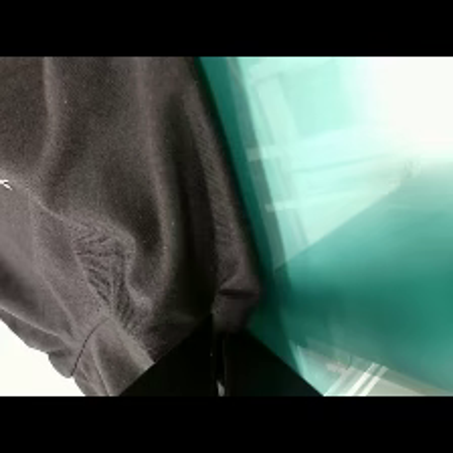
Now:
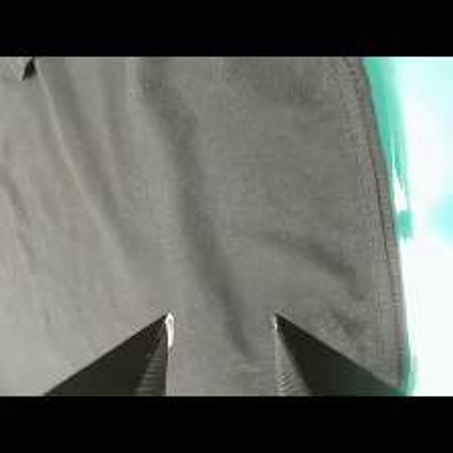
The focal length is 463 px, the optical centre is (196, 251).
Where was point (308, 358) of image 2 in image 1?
on the gripper
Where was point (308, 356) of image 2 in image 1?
on the gripper
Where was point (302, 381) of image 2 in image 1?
on the gripper
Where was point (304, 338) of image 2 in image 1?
on the gripper
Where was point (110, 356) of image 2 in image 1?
on the gripper
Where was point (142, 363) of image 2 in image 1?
on the gripper
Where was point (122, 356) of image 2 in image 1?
on the gripper
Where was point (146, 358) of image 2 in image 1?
on the gripper
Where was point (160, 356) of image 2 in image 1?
on the gripper
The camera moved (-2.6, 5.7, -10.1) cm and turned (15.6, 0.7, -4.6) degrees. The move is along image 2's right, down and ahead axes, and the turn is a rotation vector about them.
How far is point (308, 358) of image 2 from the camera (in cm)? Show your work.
In image 1: it moves with the camera, so can't triangulate
Depth ≈ 12.5 cm
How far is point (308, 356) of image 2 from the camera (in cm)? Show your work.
In image 1: it moves with the camera, so can't triangulate
Depth ≈ 12.6 cm
